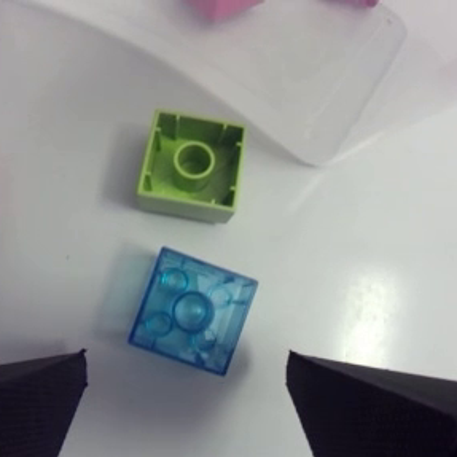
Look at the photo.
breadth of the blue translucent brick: 3 cm
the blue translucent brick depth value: 11 cm
